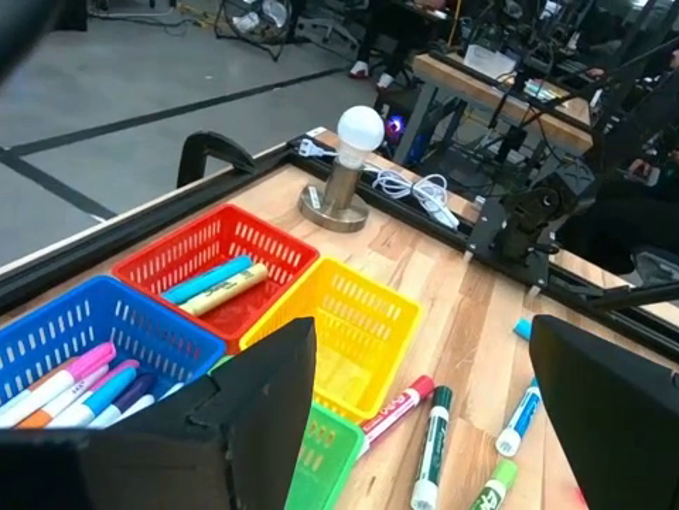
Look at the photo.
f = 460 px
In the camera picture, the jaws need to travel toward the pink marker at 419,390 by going down.
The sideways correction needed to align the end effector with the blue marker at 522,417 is 118 mm to the right.
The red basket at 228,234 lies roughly 405 mm from the fingertips.
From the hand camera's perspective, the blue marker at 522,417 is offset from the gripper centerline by 233 mm down.
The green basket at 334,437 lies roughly 234 mm from the fingertips.
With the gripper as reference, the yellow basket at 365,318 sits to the left.
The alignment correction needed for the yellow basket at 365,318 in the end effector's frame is 32 mm to the left and 158 mm down.
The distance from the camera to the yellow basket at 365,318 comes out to 463 mm.
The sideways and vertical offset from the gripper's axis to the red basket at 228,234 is 175 mm to the left and 82 mm down.
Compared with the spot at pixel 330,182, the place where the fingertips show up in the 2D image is lower.
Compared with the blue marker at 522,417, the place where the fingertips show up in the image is higher.
